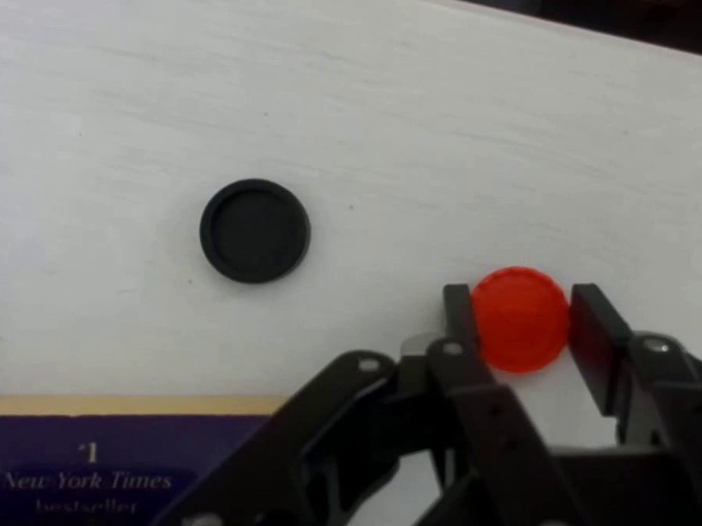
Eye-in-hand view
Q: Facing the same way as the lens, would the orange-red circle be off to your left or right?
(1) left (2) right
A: 2
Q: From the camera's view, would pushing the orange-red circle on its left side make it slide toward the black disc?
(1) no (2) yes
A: 1
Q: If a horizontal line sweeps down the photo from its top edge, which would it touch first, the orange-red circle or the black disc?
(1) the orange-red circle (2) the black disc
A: 2
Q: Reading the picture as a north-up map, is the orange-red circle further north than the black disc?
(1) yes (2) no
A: 2
